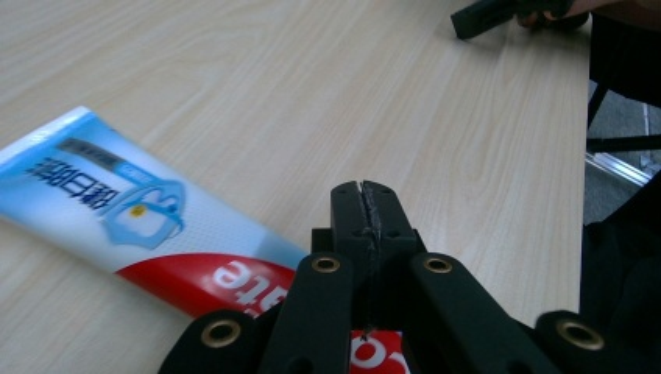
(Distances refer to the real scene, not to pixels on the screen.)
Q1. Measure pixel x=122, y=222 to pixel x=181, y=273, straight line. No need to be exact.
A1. approx. 0.03 m

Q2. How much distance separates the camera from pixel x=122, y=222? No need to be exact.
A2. approx. 0.12 m

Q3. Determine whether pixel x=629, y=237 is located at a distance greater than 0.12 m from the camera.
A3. yes

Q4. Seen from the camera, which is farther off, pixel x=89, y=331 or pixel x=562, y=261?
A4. pixel x=562, y=261

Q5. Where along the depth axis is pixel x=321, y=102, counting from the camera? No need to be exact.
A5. approx. 0.20 m

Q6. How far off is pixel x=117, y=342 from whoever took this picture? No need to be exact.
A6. approx. 0.12 m

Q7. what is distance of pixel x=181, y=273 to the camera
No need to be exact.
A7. approx. 0.11 m

